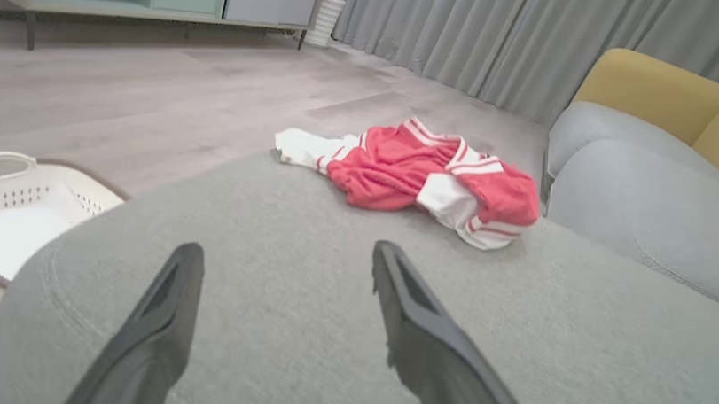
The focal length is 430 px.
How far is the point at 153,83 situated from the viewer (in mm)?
1554

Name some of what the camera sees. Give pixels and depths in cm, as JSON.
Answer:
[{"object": "garment", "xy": [419, 175], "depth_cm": 41.5}]

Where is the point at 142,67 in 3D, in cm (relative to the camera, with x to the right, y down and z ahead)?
(-87.7, -55.2, 166.7)

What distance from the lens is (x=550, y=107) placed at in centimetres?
367.3

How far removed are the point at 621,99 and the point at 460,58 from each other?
1408 millimetres

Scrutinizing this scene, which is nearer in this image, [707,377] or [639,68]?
[707,377]

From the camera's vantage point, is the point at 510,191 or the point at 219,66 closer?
the point at 510,191

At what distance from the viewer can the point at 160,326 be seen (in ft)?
0.24

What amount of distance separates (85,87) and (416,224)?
4.566 feet

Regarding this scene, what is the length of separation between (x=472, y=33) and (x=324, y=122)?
2.38 metres

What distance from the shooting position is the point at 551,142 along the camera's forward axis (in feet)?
7.87

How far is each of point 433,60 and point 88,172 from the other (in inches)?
140.94

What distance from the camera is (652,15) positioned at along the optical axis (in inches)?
129.95

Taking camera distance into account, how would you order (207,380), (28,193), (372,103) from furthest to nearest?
(372,103) > (28,193) > (207,380)

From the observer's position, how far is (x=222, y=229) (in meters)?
0.30

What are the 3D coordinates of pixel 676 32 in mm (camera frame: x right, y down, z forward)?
(2135, -1149, 3281)

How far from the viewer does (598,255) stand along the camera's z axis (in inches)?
18.97

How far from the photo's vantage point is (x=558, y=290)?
373 millimetres
